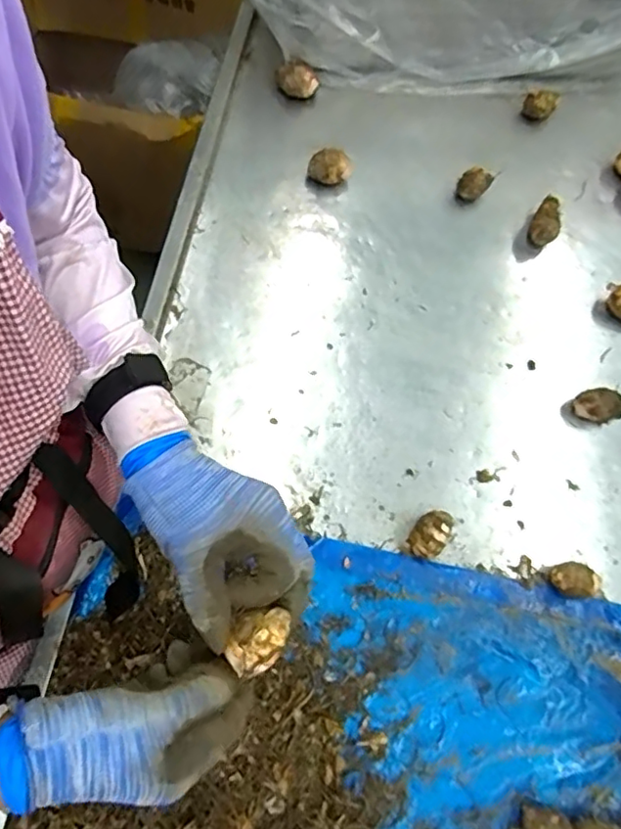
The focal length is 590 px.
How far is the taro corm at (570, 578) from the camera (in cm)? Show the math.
Edges: (546, 579), (600, 579)
Real size ≈ 5.3 cm
Apparent size = 600 - 546 = 54 px
Depth = focal length * real size / apparent size = 590 * 5.3 / 54 = 57.9 cm
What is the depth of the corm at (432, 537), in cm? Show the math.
Edges: (445, 511), (416, 557)
Real size ≈ 5.4 cm
Apparent size = sqrt((445 - 416)^2 + (557 - 511)^2) = 54 px
Depth = focal length * real size / apparent size = 590 * 5.4 / 54 = 59.0 cm
